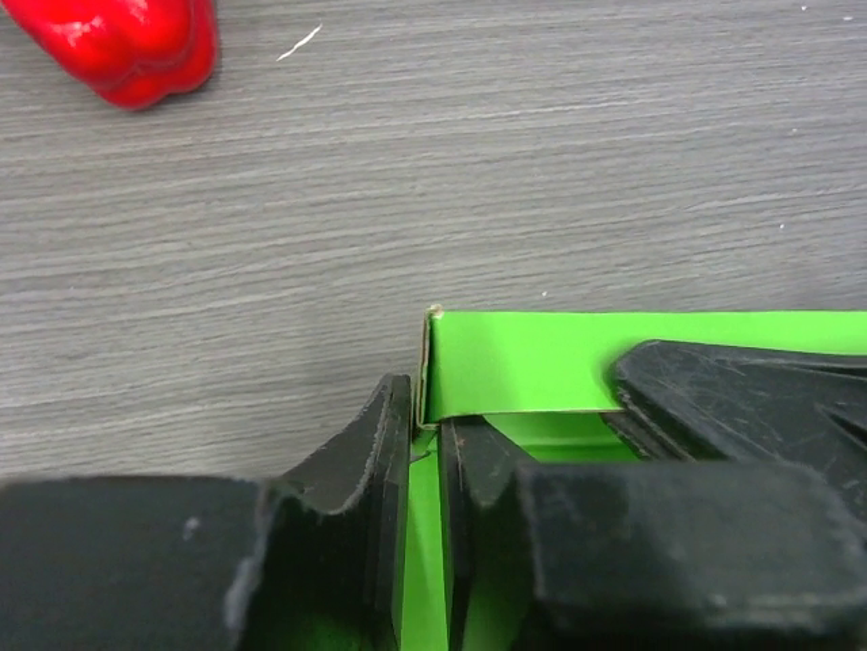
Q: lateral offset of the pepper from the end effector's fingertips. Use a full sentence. The left-right offset of the pepper with respect to the end effector is 0.093 m to the left.
